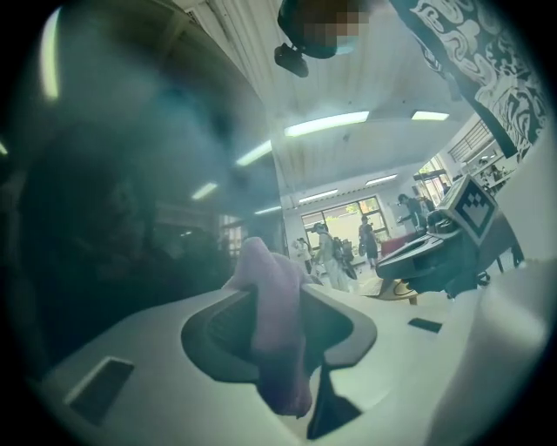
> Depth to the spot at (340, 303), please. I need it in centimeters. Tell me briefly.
In camera coordinates, the spot at (340, 303) has a depth of 7.5 centimeters.
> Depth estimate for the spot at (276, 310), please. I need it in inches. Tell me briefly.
The spot at (276, 310) sits 3.9 inches from the camera.
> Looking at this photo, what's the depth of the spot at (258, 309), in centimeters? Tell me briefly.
The z-distance from the camera to the spot at (258, 309) is 10.1 centimeters.
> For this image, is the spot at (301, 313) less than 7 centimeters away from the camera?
No
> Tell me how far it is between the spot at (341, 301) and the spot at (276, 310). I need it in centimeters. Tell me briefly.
The spot at (341, 301) and the spot at (276, 310) are 5.4 centimeters apart.
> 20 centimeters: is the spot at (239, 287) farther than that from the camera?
No
